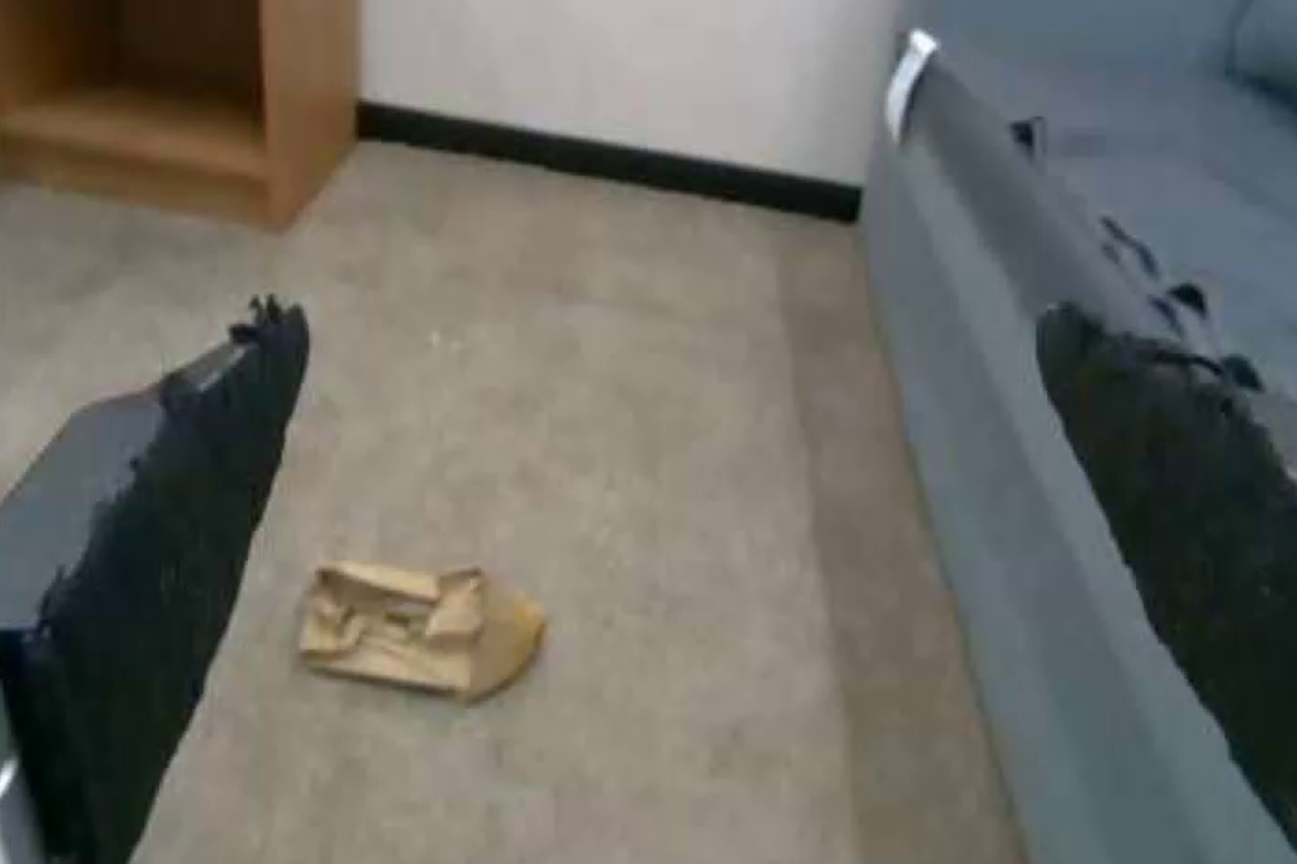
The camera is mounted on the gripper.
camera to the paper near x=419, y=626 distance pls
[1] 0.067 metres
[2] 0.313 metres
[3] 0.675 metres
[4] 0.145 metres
3
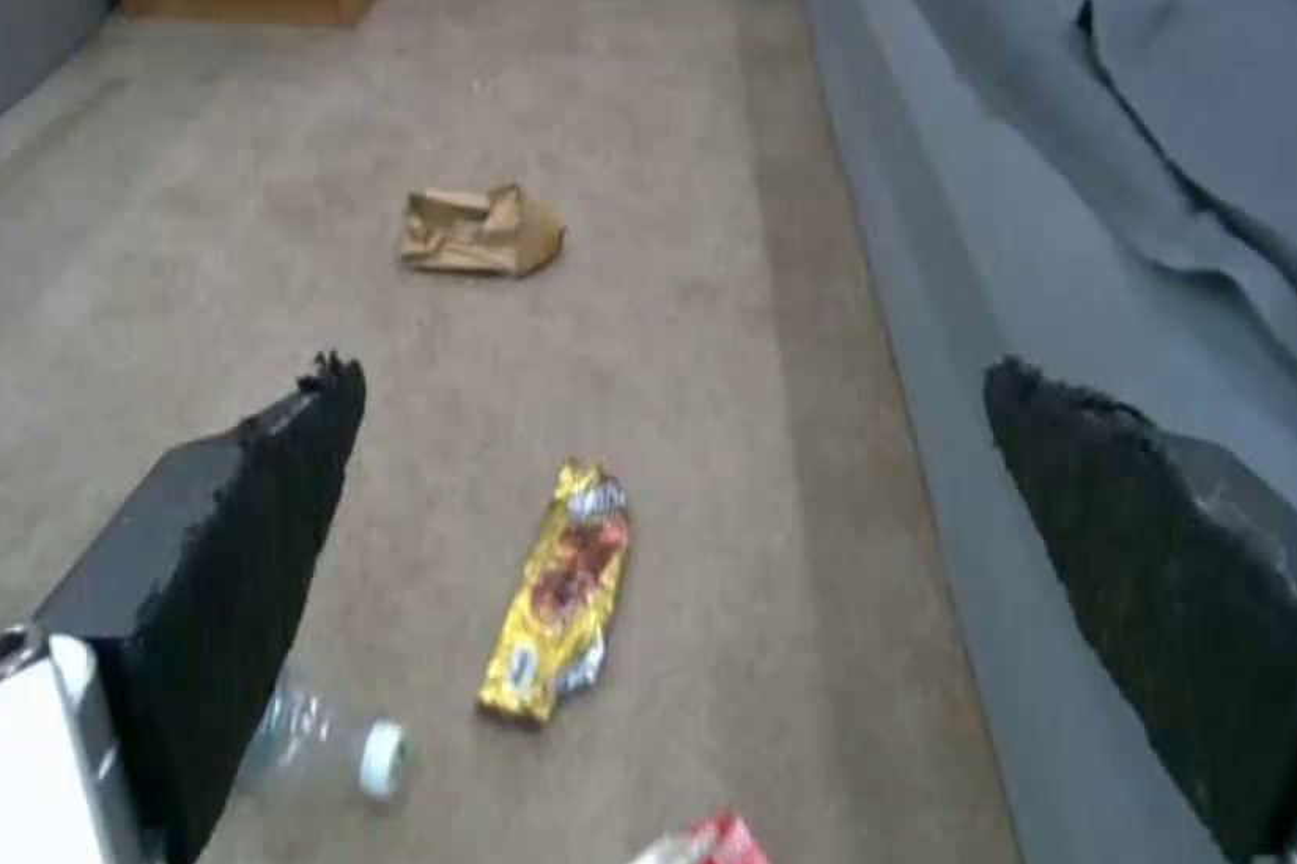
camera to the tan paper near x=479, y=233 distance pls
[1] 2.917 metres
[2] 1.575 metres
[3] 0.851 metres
3
